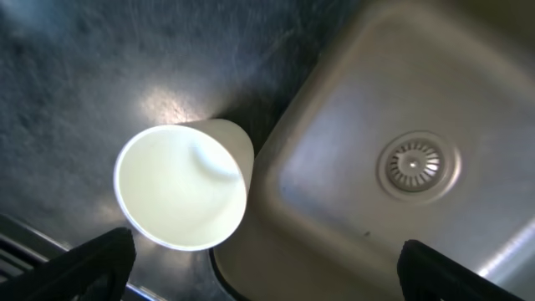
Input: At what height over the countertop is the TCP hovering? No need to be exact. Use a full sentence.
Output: To bring its tips level with the countertop, the hand must descend 0.13 meters.
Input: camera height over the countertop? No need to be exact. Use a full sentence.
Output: The camera is 0.22 meters above the countertop.
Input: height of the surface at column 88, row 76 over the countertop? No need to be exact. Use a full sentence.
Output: The surface at column 88, row 76 is 0.00 meters above the countertop.
